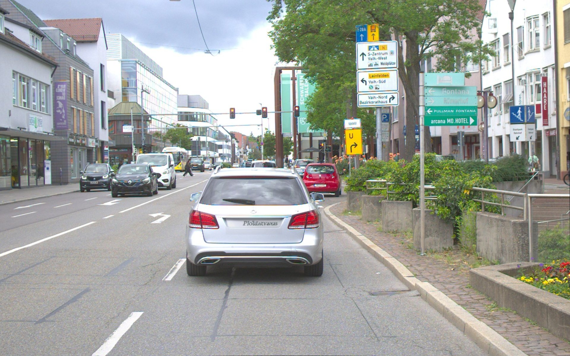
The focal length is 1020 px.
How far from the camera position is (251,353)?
8235 millimetres

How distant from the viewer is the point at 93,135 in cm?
7708

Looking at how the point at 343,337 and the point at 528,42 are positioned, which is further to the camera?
the point at 528,42

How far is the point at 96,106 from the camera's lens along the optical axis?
78.6 meters

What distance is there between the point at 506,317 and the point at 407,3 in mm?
34760

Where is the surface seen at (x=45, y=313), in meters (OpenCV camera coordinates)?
(-2.42, 1.41, 10.36)

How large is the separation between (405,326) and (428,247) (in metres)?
6.65

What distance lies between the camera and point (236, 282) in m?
13.2

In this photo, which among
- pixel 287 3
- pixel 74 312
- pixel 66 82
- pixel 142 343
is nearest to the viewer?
pixel 142 343

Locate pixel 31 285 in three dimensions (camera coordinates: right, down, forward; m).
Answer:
(-3.12, 1.38, 12.65)

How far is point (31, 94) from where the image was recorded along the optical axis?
5883 centimetres

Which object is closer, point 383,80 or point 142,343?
point 142,343

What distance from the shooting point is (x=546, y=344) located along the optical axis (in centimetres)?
804

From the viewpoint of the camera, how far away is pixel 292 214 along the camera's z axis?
12512 mm

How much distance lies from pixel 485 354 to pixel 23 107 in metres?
50.8

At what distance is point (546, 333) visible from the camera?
8.51 metres

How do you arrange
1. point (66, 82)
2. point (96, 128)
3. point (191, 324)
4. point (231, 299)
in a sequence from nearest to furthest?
point (191, 324) < point (231, 299) < point (66, 82) < point (96, 128)

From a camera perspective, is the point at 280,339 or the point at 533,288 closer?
the point at 280,339

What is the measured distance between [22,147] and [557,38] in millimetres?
33147

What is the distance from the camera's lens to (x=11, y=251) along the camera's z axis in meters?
17.2

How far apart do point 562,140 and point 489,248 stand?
61.3 m

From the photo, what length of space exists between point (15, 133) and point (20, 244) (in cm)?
3687

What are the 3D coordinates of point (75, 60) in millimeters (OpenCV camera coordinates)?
(-14434, -7888, 70870)
